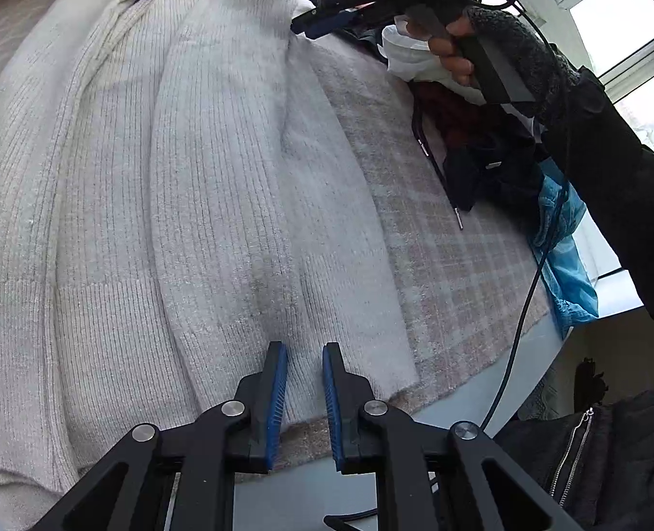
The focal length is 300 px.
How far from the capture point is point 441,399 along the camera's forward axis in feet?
0.583

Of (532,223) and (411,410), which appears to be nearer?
(411,410)

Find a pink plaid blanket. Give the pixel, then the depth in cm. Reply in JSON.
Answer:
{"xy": [444, 255], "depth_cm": 22.6}

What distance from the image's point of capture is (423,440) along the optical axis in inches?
2.62

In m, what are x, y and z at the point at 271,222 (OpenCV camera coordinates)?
(-0.025, -0.020, 0.132)

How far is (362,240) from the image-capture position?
0.571ft

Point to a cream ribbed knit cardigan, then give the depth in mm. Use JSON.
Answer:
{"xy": [126, 197], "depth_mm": 114}

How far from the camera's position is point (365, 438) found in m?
0.069

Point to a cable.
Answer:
(524, 308)

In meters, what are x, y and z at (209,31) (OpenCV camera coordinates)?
(-0.088, -0.187, 0.165)

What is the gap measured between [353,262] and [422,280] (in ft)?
0.215

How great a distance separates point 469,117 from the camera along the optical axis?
0.946ft

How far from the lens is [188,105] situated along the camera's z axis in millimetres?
134

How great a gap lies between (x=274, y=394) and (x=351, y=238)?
0.106 metres

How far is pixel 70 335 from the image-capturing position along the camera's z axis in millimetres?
84

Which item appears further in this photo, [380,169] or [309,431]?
[380,169]

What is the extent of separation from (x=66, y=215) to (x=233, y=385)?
0.110m

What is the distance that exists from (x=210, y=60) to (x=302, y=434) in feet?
0.760

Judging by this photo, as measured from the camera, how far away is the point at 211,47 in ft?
0.518

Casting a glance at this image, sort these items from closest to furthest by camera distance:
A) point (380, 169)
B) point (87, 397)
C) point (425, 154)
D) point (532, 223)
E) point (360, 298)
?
point (87, 397)
point (360, 298)
point (380, 169)
point (425, 154)
point (532, 223)
